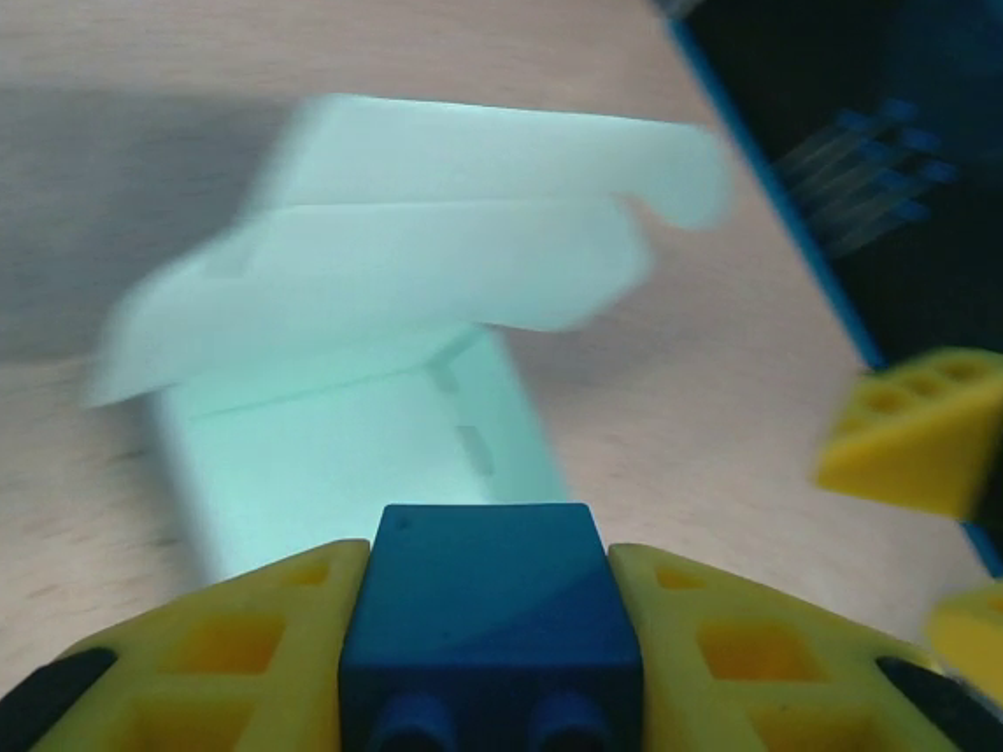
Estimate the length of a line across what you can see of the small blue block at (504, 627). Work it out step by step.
Physical size ≈ 3.0 cm
Edges: (351, 627), (632, 627)
Size in pixels = 632 - 351 = 281 px
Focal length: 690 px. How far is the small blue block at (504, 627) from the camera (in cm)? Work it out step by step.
Distance from the camera = focal length * physical size / size in pixels = 690 * 3.0 / 281 = 7.4 cm
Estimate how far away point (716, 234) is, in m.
0.607
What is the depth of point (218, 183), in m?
0.329
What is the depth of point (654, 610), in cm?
7.1
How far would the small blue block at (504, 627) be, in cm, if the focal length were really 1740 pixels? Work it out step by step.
Distance from the camera = focal length * physical size / size in pixels = 1740 * 3.0 / 281 = 18.6 cm
